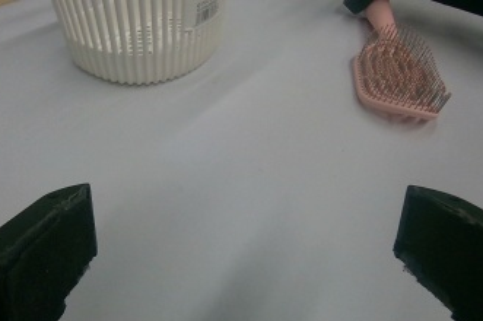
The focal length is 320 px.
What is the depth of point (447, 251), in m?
0.07
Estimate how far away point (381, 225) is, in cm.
21.0
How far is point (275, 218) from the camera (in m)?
0.20
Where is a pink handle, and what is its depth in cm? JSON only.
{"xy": [380, 13], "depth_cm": 36.3}
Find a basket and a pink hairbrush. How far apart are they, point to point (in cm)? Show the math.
Basket: pixel (139, 40), depth ≈ 23.6 cm
Pink hairbrush: pixel (399, 83), depth ≈ 29.8 cm
Gap across the image ≈ 23.1 cm
Depth gap = 29.8 - 23.6 = 6.2 cm
Straight-line distance = √(gap across the image² + depth gap²) = √(23.1² + 6.2²) = 23.9 cm
